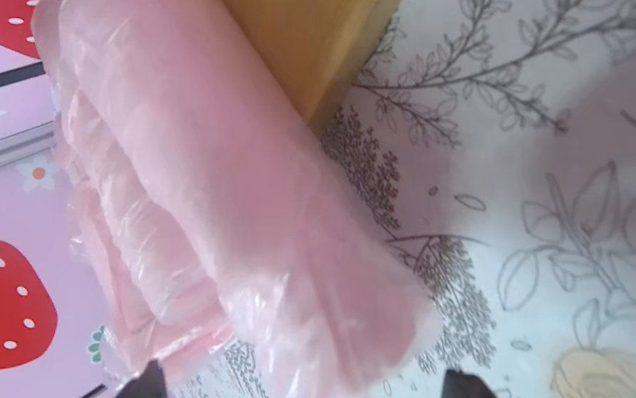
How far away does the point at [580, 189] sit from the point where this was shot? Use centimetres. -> Seen from the camera, the point at [580, 189] lies at a depth of 10.1 cm.
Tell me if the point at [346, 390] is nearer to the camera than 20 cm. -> yes
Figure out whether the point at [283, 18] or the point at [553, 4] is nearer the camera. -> In the comparison between the point at [553, 4] and the point at [283, 18], the closer to the camera is the point at [553, 4].
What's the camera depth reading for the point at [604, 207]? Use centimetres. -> From the viewpoint of this photo, the point at [604, 207] is 9.9 cm away.
